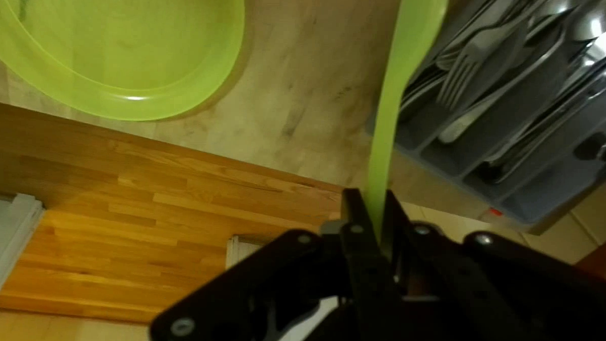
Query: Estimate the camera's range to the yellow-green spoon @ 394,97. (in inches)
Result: Maybe 5.5 in.
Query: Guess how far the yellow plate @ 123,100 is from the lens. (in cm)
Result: Depth: 31.6 cm.
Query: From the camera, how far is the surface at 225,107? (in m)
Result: 0.342 m.
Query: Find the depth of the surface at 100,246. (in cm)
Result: 185.0 cm from the camera.
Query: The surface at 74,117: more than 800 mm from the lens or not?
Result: No
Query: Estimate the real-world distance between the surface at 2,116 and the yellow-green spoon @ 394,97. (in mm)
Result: The distance is about 1635 mm.
